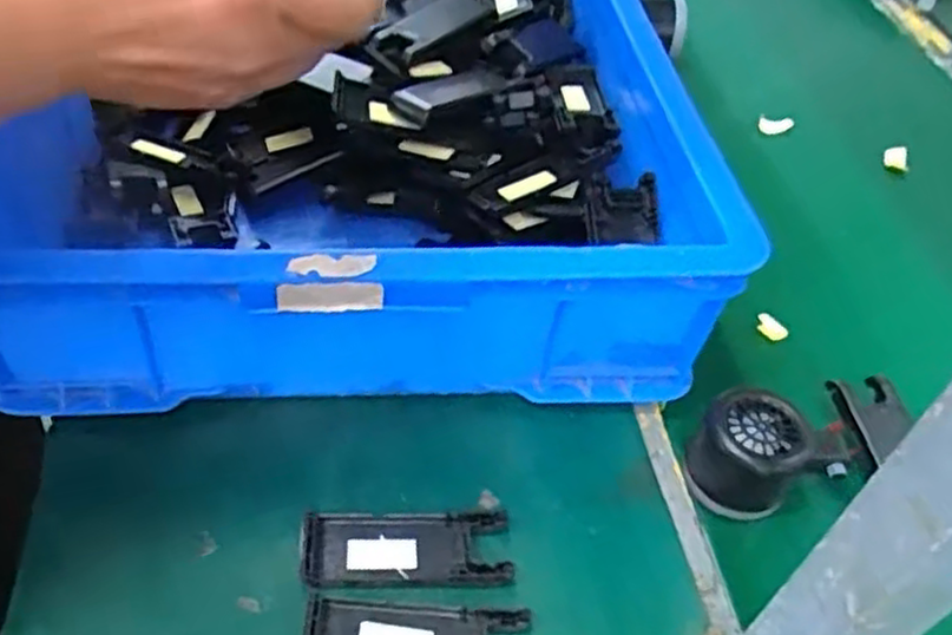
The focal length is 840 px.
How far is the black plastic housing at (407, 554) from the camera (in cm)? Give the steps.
Opposite edges: (300, 569), (512, 564)
Real size ≈ 10.7 cm
Size in the image = sqrt((512 - 300)^2 + (569 - 564)^2) = 212 px
Distance = focal length * real size / size in the image = 840 * 10.7 / 212 = 42.4 cm
